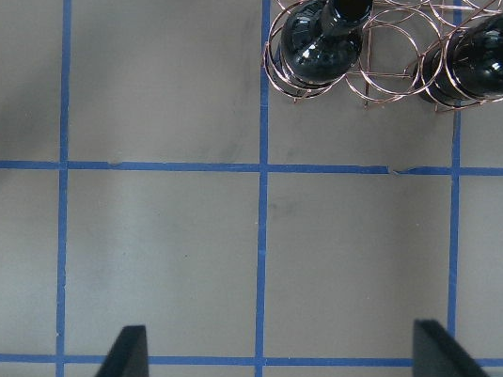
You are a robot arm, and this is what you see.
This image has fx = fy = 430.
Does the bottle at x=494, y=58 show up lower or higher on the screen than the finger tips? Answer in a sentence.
In the 2D image, the bottle at x=494, y=58 appears higher than the finger tips.
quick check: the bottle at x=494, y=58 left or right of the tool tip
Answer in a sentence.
Relative to the end effector, the bottle at x=494, y=58 falls on the right.
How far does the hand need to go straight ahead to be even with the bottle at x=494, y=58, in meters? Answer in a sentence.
To be level with the bottle at x=494, y=58, the gripper must still advance 0.224 m.
